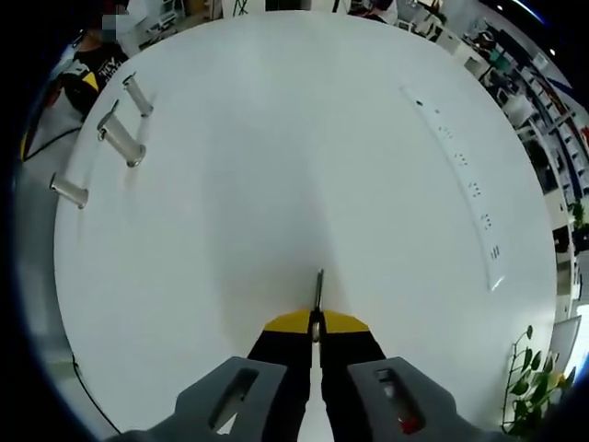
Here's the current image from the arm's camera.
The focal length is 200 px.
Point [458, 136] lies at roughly 20 centimeters from the camera.
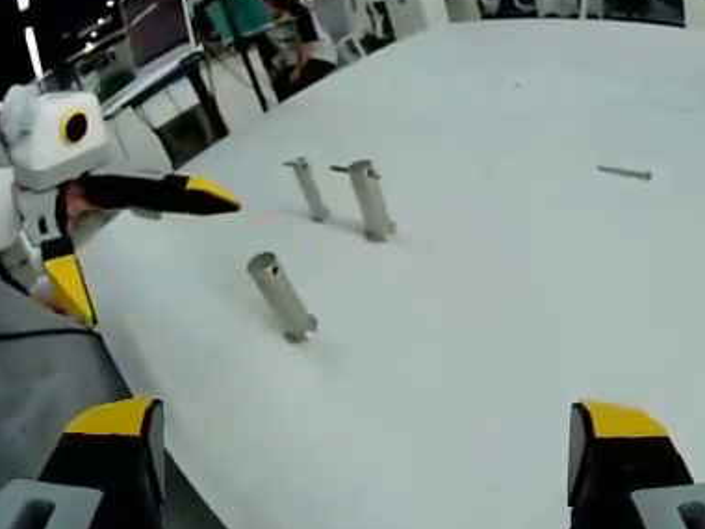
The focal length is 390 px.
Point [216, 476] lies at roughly 20 centimeters from the camera.
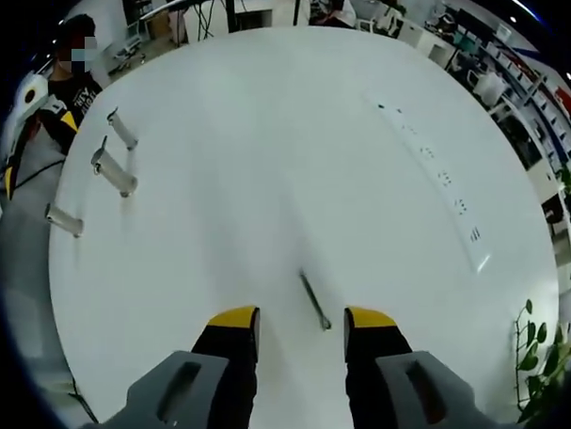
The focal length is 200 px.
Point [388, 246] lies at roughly 16 centimeters from the camera.
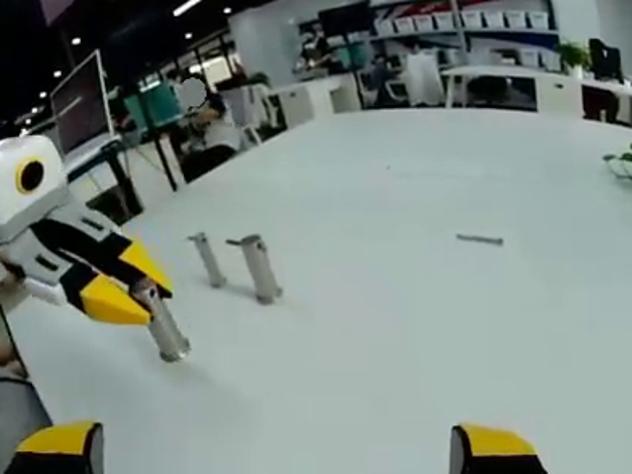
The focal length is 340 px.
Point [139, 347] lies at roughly 29 centimeters from the camera.
